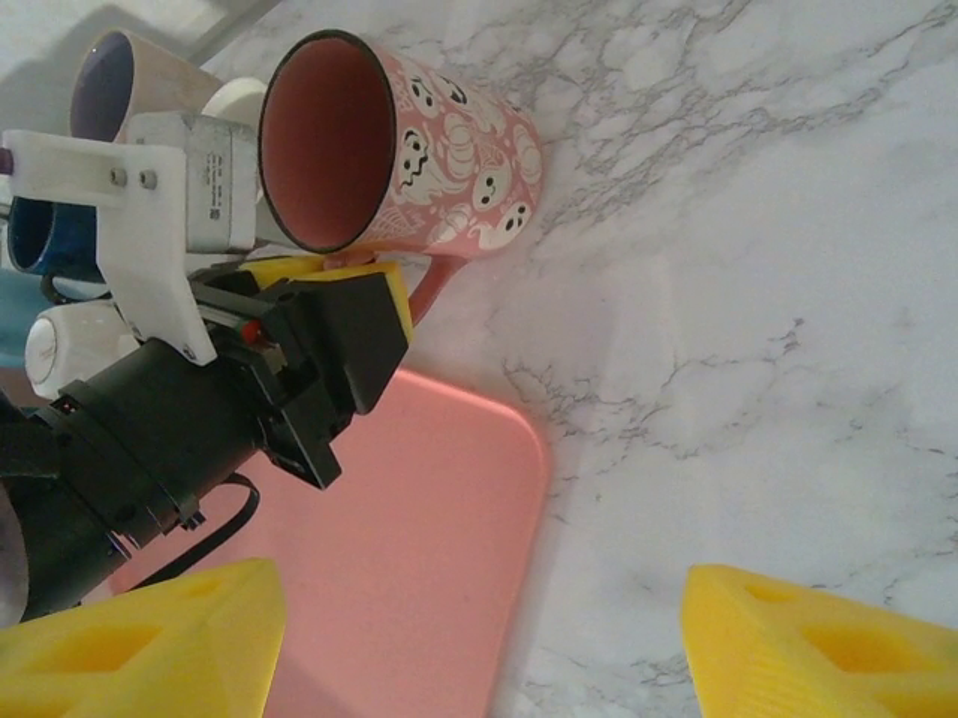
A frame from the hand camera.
The arm brings its fingertips to the mug at x=449, y=144 by translating the gripper 1 cm to the left, 5 cm up and 19 cm forward.
The side-to-side move that centers the gripper on the pink tray at x=404, y=554 is 5 cm to the left.
The axial distance from the jaws to the pink tray at x=404, y=554 is 20 cm.
